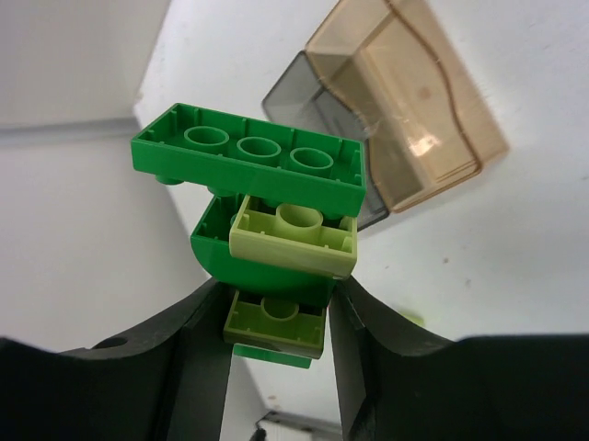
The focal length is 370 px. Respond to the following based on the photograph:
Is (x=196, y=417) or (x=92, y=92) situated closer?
(x=196, y=417)

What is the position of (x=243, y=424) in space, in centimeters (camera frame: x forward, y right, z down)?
(78.5, -11.5, 44.0)

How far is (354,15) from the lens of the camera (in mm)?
328

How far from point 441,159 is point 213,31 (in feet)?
1.19

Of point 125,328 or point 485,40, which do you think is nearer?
point 485,40

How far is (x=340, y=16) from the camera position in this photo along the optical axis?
339mm

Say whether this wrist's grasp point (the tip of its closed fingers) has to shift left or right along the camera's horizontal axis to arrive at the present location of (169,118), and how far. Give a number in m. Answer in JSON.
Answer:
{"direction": "left", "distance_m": 0.035}

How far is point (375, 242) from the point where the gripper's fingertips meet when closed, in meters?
0.26

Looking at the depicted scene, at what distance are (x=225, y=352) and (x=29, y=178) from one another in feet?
2.57

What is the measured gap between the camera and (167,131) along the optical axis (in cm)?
11.3

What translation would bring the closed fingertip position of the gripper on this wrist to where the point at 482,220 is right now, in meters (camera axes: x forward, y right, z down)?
(0.151, 0.160, -0.022)

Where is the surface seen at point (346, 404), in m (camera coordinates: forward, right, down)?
(0.085, 0.012, 0.043)

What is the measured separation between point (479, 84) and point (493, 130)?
0.04m

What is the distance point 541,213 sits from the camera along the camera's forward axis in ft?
0.87

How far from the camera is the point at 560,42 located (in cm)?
23.0

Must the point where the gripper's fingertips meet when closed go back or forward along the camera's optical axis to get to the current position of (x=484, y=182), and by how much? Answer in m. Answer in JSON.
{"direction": "forward", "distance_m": 0.141}

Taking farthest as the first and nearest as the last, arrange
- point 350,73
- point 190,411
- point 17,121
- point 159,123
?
1. point 17,121
2. point 350,73
3. point 159,123
4. point 190,411

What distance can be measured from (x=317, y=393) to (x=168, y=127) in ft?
1.82

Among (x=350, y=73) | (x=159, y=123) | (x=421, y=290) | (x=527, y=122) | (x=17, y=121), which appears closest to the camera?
(x=159, y=123)

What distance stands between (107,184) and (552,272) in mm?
797

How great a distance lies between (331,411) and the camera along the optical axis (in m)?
0.56

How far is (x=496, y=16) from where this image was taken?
251 millimetres

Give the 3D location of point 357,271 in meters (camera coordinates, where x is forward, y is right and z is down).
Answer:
(0.427, 0.072, 0.057)

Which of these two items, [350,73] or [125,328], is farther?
[125,328]

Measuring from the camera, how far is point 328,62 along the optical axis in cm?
30.8

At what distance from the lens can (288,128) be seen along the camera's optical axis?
0.12 metres

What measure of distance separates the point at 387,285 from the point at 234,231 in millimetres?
332
